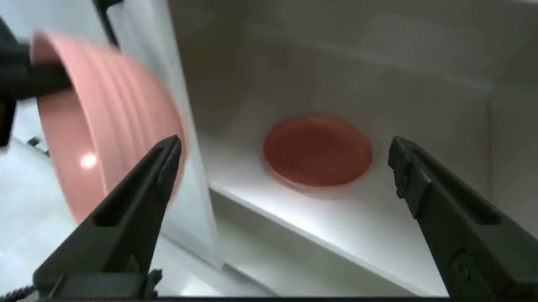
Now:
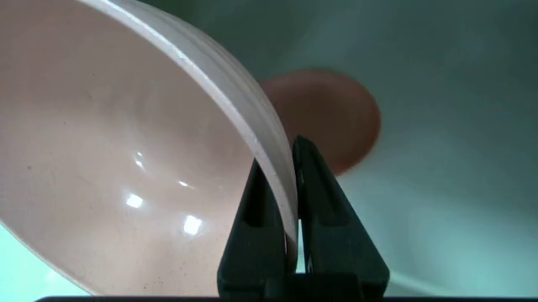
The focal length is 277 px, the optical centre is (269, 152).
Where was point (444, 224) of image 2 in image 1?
[404, 231]
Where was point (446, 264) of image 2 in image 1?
[402, 254]
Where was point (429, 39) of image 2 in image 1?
[416, 117]
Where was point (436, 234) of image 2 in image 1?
[399, 236]
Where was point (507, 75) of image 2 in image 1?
[459, 153]
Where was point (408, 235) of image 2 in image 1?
[382, 234]
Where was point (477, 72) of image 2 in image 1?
[441, 146]
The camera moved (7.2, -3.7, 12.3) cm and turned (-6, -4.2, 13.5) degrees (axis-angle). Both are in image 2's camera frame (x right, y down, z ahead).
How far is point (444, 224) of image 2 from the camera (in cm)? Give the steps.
In image 1: (404, 231)
Lens distortion: small
Without the rotation = (404, 231) rotated by (6, 4.2, -13.5) degrees = (439, 167)
Disparity in y = 167 - 224 = -57 px
Pixels from centre = 167 - 152 = 15 px
Depth = (focal length * move down - pixels from centre * move ahead) / disparity = (277 * (-3.7) - 15 * 12.3) / (-57) = (-1024.9 - 184.5) / (-57) = -1209.4 / (-57) = 21.2 cm
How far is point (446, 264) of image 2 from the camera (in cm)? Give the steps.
In image 1: (402, 254)
Lens distortion: small
Without the rotation = (402, 254) rotated by (6, 4.2, -13.5) degrees = (441, 190)
Disparity in y = 190 - 264 = -74 px
Pixels from centre = 190 - 152 = 38 px
Depth = (focal length * move down - pixels from centre * move ahead) / disparity = (277 * (-3.7) - 38 * 12.3) / (-74) = (-1024.9 - 467.4) / (-74) = -1492.3 / (-74) = 20.2 cm
